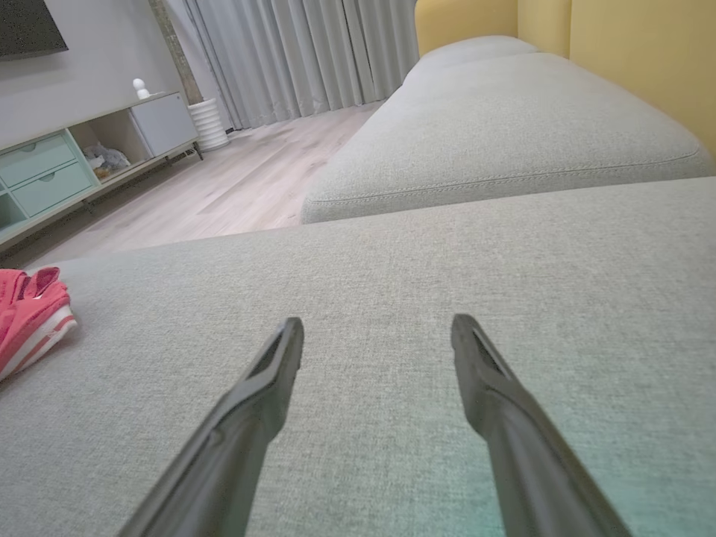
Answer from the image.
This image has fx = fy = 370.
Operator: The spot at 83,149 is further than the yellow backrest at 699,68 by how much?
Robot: 1839 mm, approximately.
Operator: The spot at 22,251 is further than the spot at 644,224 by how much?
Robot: 1785 mm, approximately.
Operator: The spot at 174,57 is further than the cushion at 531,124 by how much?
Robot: 2527 mm, approximately.
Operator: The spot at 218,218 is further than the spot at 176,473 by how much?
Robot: 1605 mm, approximately.
